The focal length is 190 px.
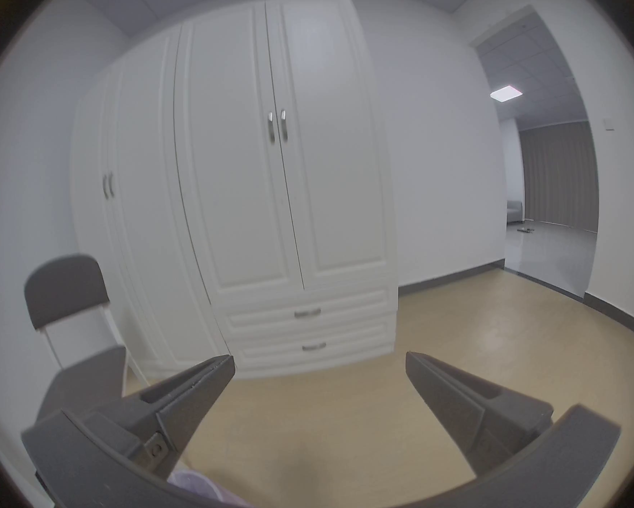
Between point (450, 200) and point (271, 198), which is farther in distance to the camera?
point (450, 200)

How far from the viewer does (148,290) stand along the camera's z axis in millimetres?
660

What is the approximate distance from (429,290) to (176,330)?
1766mm

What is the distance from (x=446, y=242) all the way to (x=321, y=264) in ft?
4.074

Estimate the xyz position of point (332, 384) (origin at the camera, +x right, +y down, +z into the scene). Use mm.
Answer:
(71, 589, 739)

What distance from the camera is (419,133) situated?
1.156 meters

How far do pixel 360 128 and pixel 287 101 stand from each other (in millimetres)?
285

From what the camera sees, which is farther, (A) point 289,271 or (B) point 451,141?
(B) point 451,141

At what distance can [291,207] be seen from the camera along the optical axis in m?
0.661

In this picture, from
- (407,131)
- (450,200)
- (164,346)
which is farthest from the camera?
(450,200)

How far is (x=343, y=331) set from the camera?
0.788 meters

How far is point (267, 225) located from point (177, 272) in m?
0.434

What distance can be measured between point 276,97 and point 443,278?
170.9cm

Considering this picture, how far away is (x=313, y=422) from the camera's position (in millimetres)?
562

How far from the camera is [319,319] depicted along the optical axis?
0.760m

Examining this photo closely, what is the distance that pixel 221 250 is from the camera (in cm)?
66.6

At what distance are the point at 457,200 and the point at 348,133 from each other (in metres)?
1.233

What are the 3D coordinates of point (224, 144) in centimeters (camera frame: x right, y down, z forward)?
(-33.3, -39.6, 58.2)

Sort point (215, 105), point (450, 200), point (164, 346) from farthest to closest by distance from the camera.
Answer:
1. point (450, 200)
2. point (164, 346)
3. point (215, 105)

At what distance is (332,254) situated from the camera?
714 millimetres

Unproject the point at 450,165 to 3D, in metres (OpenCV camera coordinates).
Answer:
(1.063, -0.716, 1.226)

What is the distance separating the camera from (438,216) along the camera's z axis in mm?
1306

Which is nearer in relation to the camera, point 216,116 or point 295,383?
point 216,116
